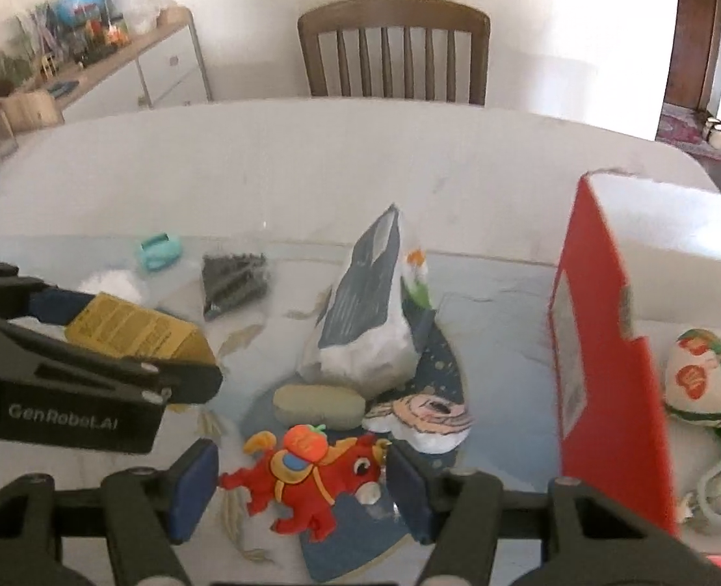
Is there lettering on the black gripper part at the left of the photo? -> Yes, there is.
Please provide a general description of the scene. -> A robotic gripper is positioned over a pale table on which a red toy animal, a white and grey bag and several small items are placed. An open box with a red exterior stands on the right. A wooden chair and a cabinet with cluttered items on top are visible in the background.
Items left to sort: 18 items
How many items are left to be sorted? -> 18 items.
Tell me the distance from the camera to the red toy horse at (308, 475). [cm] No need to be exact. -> 14
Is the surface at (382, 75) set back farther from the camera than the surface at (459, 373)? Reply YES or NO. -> YES
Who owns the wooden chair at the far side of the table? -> The photo does not show who owns the chair.
